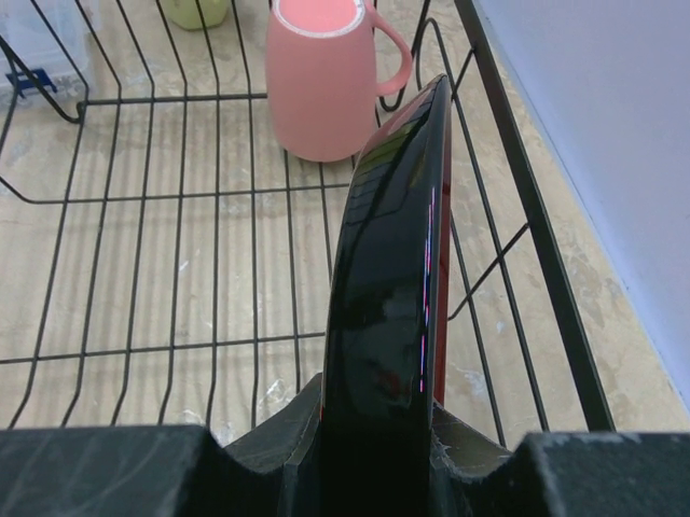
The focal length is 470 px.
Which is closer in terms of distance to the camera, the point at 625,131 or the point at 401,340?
the point at 401,340

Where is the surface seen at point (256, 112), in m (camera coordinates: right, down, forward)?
(-0.079, -0.130, 0.424)

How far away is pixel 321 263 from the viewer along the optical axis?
1.166 ft

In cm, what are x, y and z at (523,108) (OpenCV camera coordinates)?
(17.2, -14.5, 44.0)

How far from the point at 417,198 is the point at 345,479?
54 mm

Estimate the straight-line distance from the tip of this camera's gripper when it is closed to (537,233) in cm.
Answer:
10.9

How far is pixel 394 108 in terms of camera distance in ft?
1.418

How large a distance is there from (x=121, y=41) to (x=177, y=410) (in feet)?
1.168

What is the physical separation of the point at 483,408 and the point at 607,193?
0.212 metres

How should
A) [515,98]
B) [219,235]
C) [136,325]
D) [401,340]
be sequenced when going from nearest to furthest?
1. [401,340]
2. [136,325]
3. [219,235]
4. [515,98]

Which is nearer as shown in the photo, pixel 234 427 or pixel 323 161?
pixel 234 427

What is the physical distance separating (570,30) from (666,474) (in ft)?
1.478

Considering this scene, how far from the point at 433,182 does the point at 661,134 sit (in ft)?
1.025

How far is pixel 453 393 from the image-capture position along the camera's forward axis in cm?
31.4

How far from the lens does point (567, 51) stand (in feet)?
1.304

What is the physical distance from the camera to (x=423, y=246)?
0.088 m

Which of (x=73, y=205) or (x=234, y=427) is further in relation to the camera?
(x=73, y=205)

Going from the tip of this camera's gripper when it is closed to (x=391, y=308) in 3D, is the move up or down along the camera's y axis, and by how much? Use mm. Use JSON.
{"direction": "up", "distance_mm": 29}

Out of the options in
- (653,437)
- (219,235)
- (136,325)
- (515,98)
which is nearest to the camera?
(653,437)

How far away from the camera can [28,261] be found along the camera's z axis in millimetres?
351

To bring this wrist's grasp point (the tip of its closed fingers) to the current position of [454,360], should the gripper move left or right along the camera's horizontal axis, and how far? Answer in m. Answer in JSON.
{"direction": "right", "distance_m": 0.070}

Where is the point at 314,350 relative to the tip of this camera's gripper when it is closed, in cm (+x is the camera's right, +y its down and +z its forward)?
(-2.8, 2.5, 17.8)

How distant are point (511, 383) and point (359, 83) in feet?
0.761

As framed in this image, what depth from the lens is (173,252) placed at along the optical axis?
0.357 metres

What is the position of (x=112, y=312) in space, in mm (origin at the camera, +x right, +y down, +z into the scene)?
(-161, 38, 334)

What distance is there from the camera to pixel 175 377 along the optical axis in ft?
1.029

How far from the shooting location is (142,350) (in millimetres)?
320
